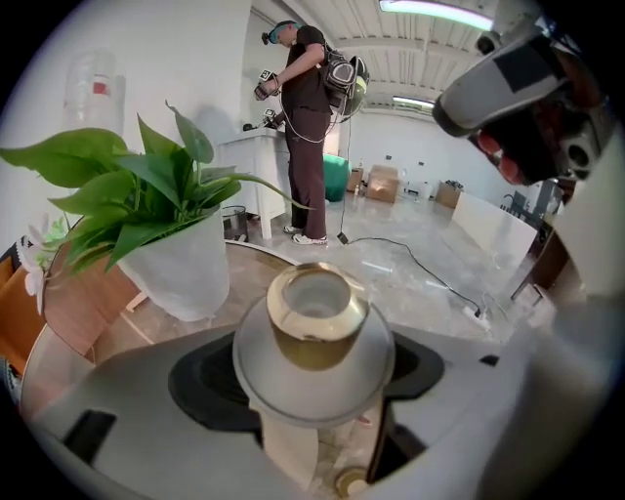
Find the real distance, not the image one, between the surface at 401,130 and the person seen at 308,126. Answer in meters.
5.38m.
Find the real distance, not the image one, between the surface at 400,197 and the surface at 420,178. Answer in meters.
2.00m.
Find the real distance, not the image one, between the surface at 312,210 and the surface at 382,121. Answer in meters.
5.47m.
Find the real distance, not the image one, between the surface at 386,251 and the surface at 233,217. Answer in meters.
1.27m.
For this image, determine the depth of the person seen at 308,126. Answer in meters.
0.71m.
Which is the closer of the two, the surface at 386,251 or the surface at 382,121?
The surface at 386,251.
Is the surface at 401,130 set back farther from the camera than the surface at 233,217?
Yes.
